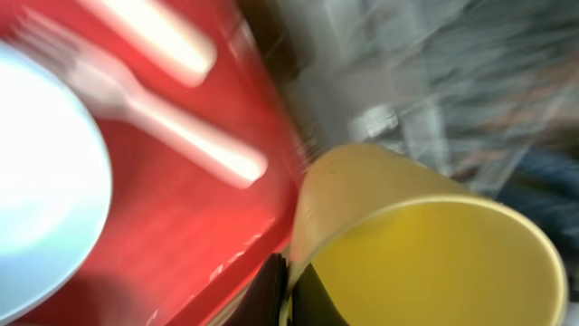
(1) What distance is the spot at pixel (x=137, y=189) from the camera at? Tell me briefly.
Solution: Relative to the camera, the spot at pixel (x=137, y=189) sits at a depth of 188 mm.
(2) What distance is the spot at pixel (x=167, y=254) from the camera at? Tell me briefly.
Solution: From the viewpoint of this photo, the spot at pixel (x=167, y=254) is 206 mm away.
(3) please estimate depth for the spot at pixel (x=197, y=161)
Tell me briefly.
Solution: The distance between the lens and the spot at pixel (x=197, y=161) is 206 mm.
